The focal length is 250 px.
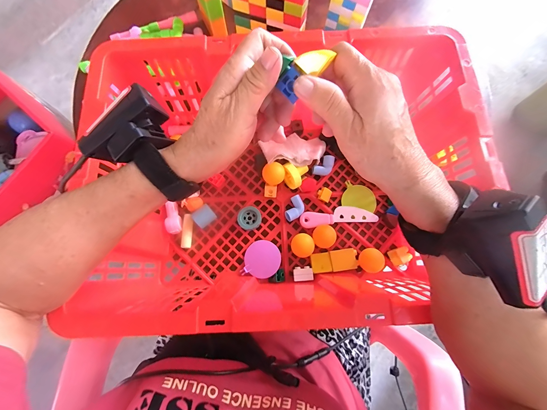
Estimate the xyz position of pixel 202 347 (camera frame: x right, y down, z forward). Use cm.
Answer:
(-9.7, 19.4, 33.5)

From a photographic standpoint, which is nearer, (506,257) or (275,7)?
(506,257)

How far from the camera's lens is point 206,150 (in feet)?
0.63

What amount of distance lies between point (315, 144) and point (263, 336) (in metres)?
0.33

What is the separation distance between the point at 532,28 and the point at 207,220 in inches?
66.61

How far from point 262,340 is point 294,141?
1.084 ft

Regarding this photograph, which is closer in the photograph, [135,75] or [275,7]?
[135,75]

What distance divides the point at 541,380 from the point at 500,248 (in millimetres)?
118

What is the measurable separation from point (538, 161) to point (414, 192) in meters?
1.29

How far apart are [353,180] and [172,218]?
31.2 centimetres

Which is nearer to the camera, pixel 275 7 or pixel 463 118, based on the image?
pixel 463 118

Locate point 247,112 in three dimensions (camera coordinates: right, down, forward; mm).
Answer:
(-20, -70, 187)

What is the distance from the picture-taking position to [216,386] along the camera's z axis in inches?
9.96

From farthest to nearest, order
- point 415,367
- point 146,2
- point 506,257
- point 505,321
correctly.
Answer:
point 146,2
point 415,367
point 505,321
point 506,257

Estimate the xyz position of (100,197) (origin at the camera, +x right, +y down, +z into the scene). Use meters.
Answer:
(-0.141, -0.006, 0.200)

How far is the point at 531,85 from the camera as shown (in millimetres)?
1068

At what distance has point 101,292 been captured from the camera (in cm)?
28.3

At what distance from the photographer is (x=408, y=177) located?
0.581 feet

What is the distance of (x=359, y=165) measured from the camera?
18.5cm

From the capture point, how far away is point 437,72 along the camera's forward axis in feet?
1.14

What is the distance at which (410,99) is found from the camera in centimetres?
38.9

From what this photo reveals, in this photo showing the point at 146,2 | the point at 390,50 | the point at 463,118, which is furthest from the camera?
the point at 146,2

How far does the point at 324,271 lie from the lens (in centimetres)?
37.9
